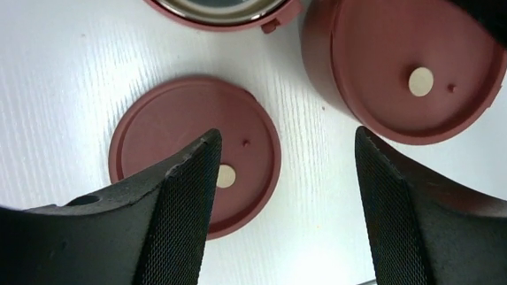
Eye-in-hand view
**What forward distance along the gripper's axis separates the fingertips from the lid seen at <419, 70> (inches)? Round it. Say it as you would aloud.**
Three inches.

**Do we move right or left to line up with the lid seen at <419, 70>?**
Right.

